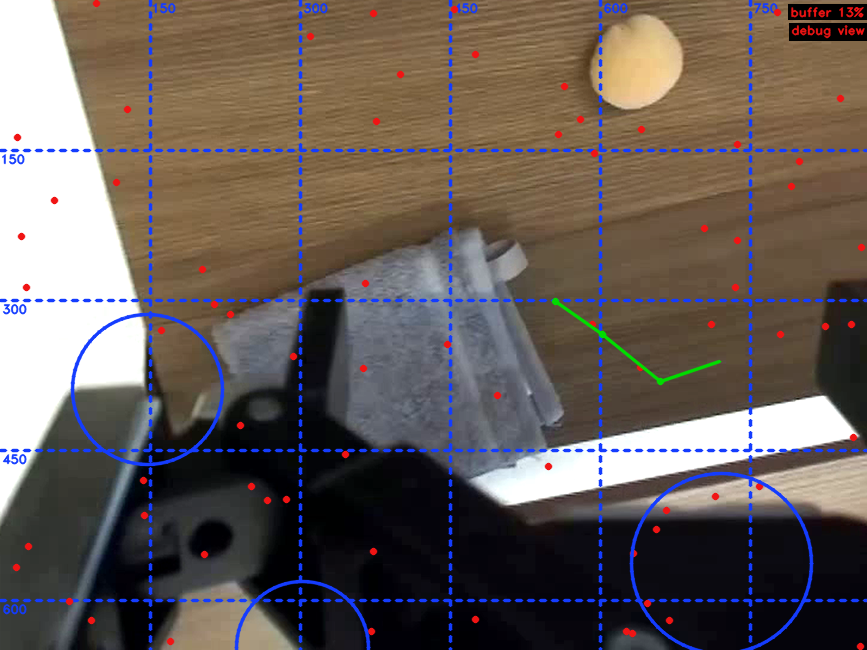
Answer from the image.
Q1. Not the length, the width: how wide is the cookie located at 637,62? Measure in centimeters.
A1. 6 centimeters

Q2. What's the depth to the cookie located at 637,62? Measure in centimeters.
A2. 52 centimeters

